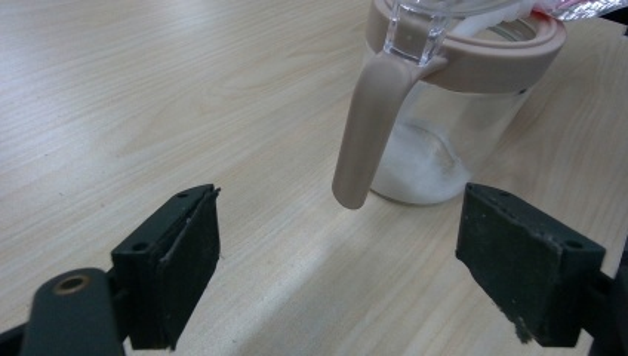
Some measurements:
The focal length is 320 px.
1. Which one is less deep in the scene, the jar seen at x=446, y=134 or the beige clasp seen at x=371, y=125?
The beige clasp
2. Next: the spot at x=474, y=101 or the spot at x=22, y=135, which is closer to the camera?
The spot at x=474, y=101
3. Is the spot at x=424, y=157 nearer the camera than the spot at x=385, y=338, or is it the reverse?
The spot at x=385, y=338
4. What's the distance from my viewpoint to the spot at x=95, y=246?
5.9 inches
5. Which one is farther, camera-wise: the spot at x=314, y=300 or the spot at x=388, y=131?
The spot at x=314, y=300
6. From the spot at x=95, y=246, how far is the jar seen at x=446, y=134?
6.8 inches
